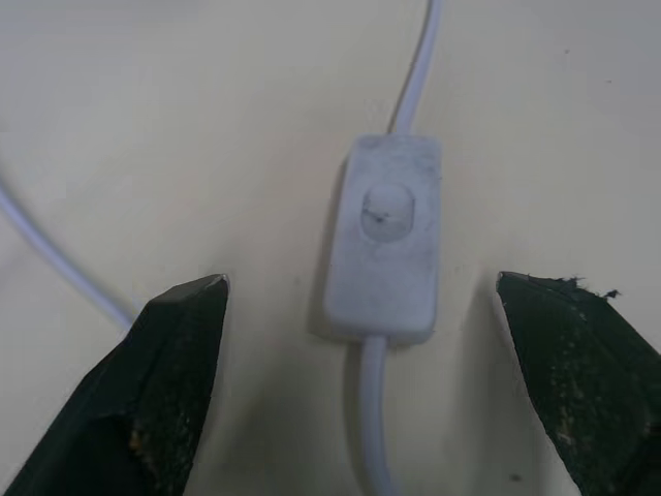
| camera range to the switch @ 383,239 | 95 mm |
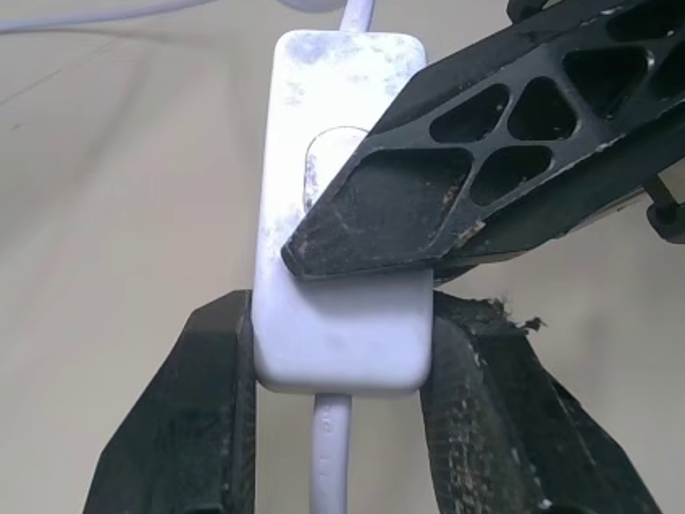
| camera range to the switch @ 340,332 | 84 mm |
